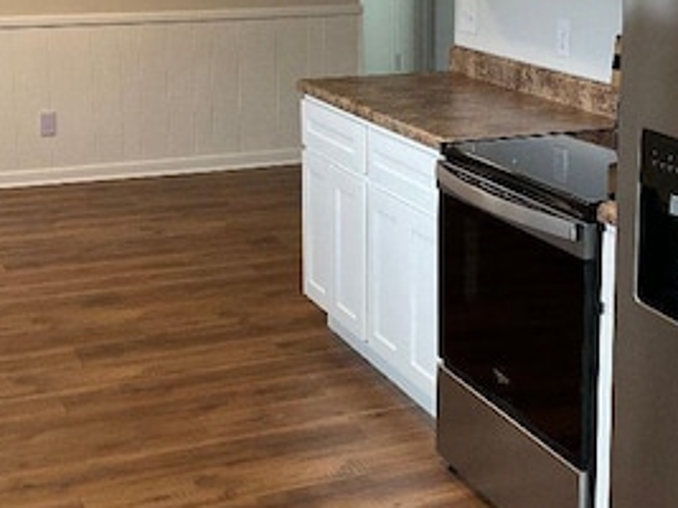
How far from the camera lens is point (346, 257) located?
14.1 feet

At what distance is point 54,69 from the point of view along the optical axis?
22.4ft

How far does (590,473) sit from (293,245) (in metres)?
3.02

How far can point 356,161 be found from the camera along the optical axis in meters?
4.10

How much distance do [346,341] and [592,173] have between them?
5.55 feet

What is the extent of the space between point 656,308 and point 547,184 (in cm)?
71

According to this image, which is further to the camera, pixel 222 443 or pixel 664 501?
pixel 222 443

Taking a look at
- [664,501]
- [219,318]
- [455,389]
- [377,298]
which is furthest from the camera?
[219,318]

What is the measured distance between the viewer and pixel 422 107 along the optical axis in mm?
3905

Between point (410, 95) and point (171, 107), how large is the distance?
3.21 meters

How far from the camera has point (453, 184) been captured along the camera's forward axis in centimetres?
330

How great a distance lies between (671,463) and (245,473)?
5.18 feet

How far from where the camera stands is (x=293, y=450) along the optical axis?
370 centimetres

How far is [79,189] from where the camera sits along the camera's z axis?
6830mm

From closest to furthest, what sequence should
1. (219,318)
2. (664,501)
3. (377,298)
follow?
(664,501), (377,298), (219,318)

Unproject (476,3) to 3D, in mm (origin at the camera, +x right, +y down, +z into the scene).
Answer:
(501, -912, 4574)

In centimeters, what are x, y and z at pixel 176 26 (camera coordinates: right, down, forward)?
(-90, -126, 700)

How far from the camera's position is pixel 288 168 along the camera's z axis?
286 inches

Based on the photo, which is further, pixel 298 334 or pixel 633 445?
pixel 298 334

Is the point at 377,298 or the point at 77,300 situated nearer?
the point at 377,298

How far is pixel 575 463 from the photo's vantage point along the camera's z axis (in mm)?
2911

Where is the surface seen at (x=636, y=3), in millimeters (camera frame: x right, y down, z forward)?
(520, -437, 2182)

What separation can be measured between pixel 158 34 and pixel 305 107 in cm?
267
